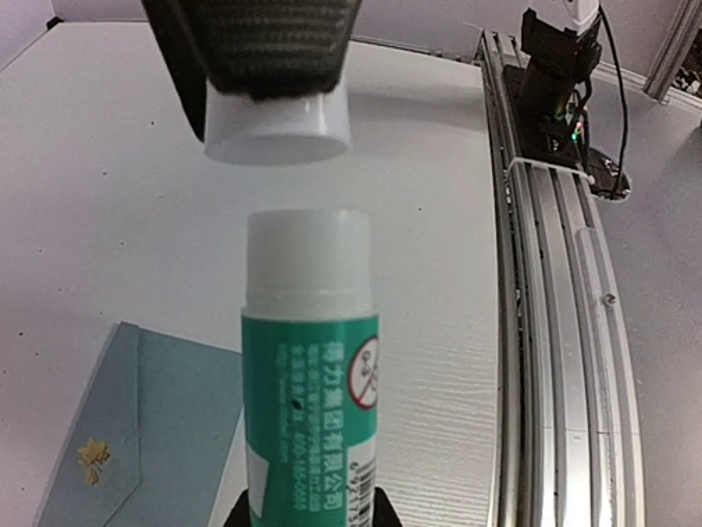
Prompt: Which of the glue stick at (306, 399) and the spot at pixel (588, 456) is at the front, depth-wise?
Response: The glue stick at (306, 399).

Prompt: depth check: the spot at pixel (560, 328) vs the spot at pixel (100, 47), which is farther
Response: The spot at pixel (100, 47).

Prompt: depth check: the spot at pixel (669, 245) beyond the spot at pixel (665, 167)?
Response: No.

